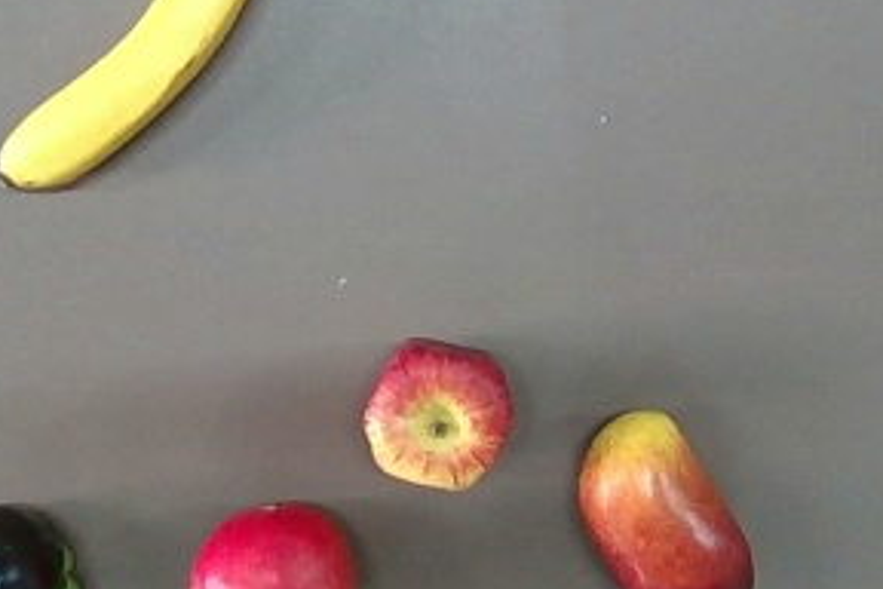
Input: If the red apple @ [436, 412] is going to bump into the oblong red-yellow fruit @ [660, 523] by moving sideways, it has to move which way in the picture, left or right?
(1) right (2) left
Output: 1
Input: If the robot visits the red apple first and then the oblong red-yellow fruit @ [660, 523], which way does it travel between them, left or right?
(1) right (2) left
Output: 1
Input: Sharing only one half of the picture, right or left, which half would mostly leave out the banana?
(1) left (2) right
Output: 2
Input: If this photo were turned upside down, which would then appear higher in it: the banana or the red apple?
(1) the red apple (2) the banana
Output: 1
